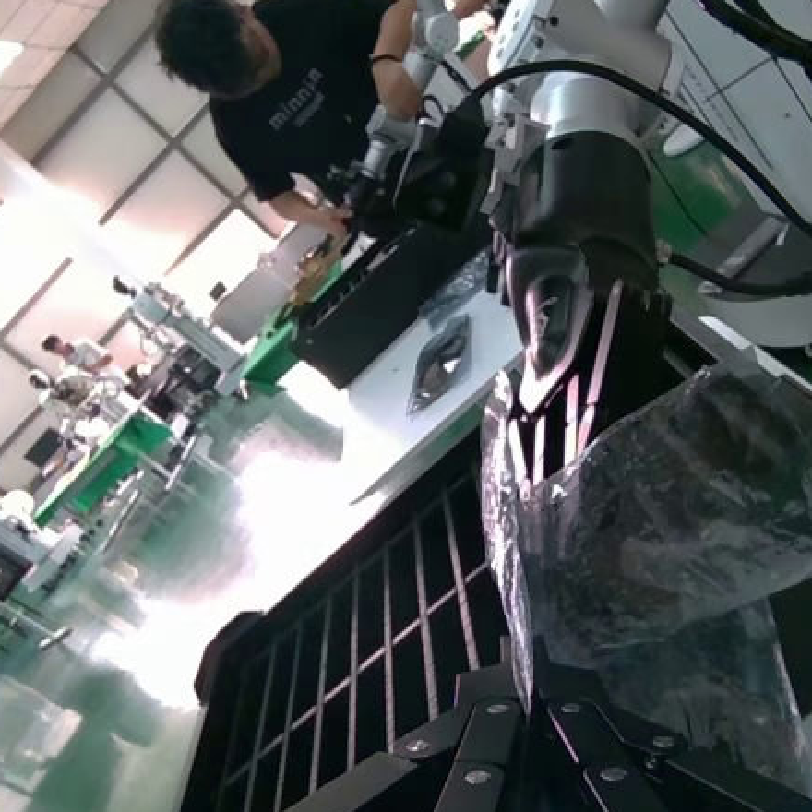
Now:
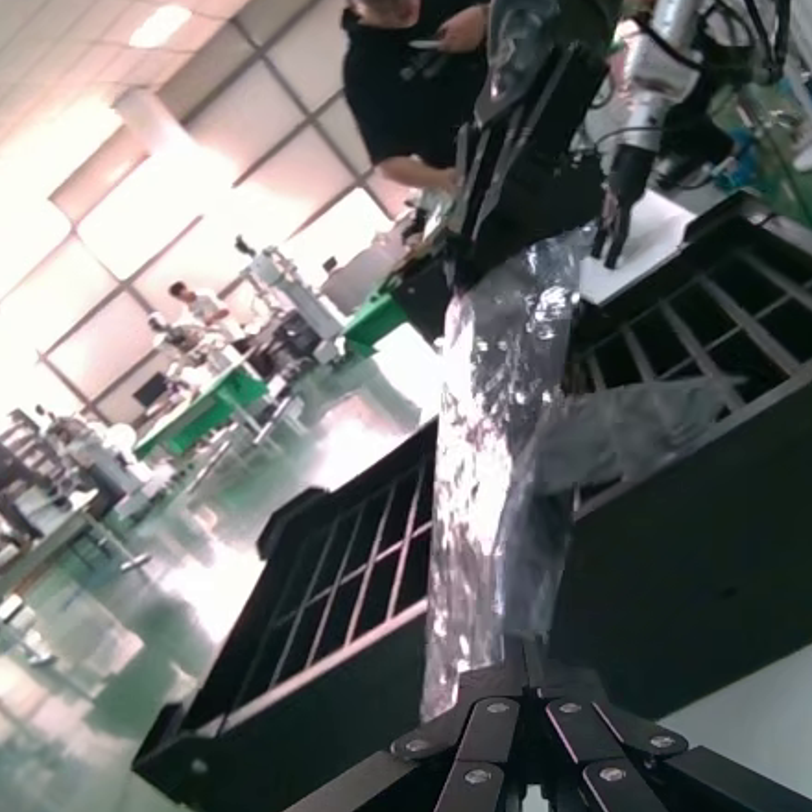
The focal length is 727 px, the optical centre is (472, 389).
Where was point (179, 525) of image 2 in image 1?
[98, 586]
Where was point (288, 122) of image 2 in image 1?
[150, 150]
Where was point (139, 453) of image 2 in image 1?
[40, 519]
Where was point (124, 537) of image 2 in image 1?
[38, 611]
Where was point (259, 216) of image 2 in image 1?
[133, 252]
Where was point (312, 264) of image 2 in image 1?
[198, 294]
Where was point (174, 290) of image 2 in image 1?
[48, 345]
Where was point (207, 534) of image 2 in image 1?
[131, 591]
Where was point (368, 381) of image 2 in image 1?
[277, 408]
